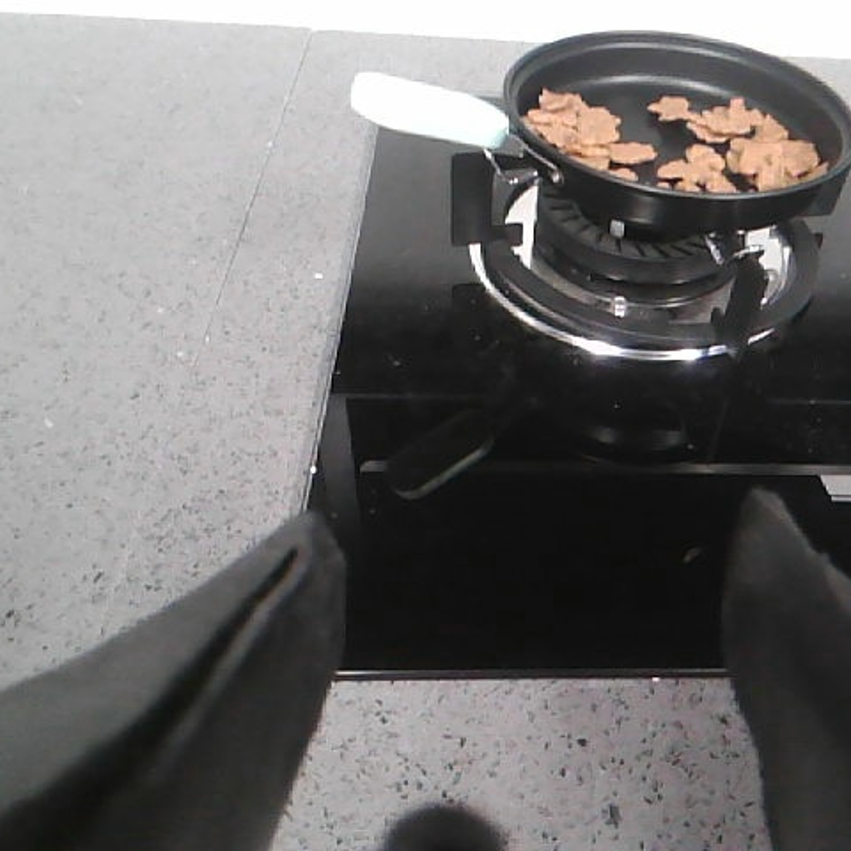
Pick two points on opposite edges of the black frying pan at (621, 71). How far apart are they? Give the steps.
Physical size ≈ 20.9 cm
Edge pixels: (356, 82), (849, 164)
Size in pixels = √((849 - 356)² + (164 - 82)²) = 500 px
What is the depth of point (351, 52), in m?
0.622
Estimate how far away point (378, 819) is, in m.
0.258
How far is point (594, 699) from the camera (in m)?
0.289
